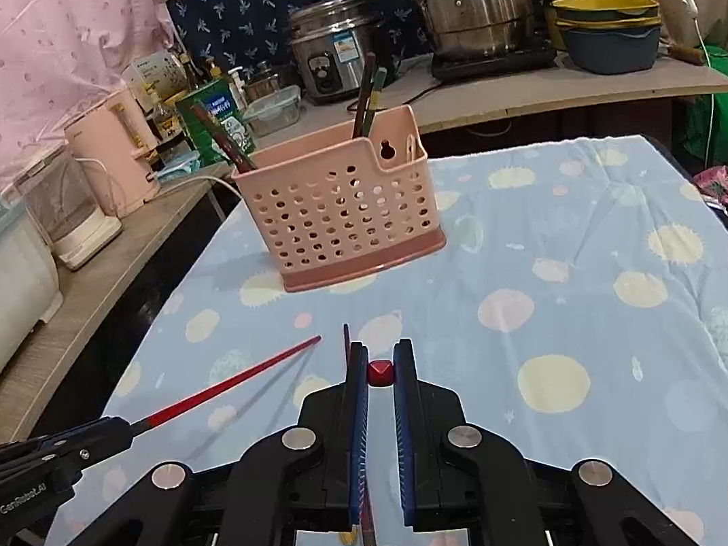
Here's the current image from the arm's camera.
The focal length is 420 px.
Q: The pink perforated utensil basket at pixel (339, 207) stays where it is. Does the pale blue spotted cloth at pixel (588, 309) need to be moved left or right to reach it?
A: left
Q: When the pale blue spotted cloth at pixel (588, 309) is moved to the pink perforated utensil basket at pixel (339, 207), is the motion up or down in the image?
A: up
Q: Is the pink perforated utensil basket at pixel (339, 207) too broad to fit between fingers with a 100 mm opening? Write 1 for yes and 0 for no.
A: 1
